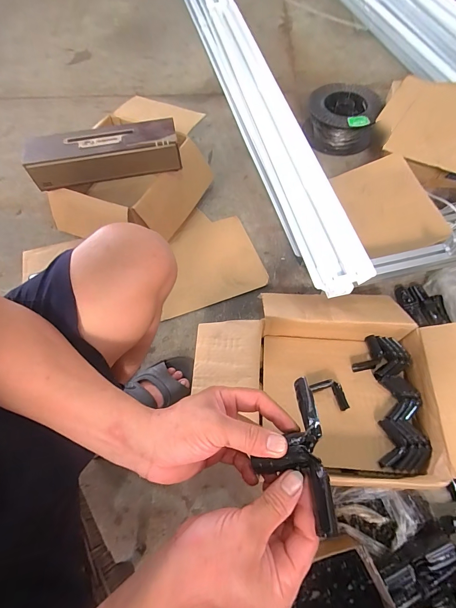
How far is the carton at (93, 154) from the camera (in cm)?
82.3
